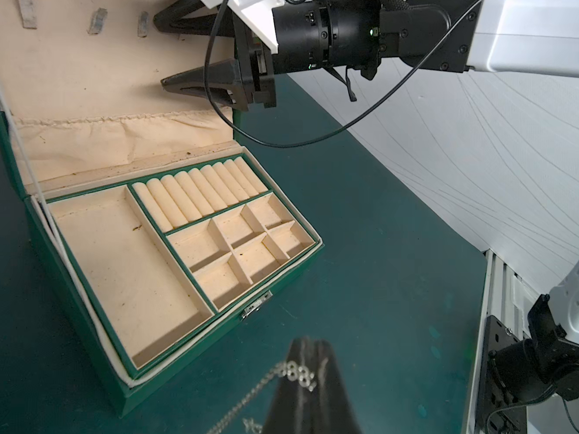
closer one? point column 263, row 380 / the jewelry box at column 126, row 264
the jewelry box at column 126, row 264

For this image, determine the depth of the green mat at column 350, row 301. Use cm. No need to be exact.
40 centimetres

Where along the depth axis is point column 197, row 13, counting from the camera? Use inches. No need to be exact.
10 inches

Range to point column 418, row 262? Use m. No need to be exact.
0.52 metres

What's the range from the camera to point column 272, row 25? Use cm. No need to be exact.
21 centimetres

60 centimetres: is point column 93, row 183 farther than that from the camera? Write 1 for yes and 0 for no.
0

